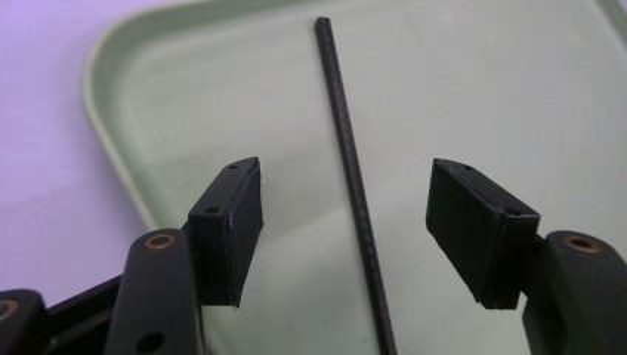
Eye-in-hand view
* **the chopstick located at (355, 184) distance from viewpoint:** 134 millimetres
* **viewer distance to pixel (550, 144):** 196 millimetres
* **pixel (272, 261) distance from lens:** 113 millimetres
* **closest to lens, pixel (235, 59) or pixel (80, 153):** Pixel (80, 153)
* **camera range to pixel (105, 133):** 97 millimetres
* **pixel (281, 241) camera range:** 117 millimetres
* **straight-line distance the chopstick located at (355, 184) to pixel (105, 133):** 90 millimetres
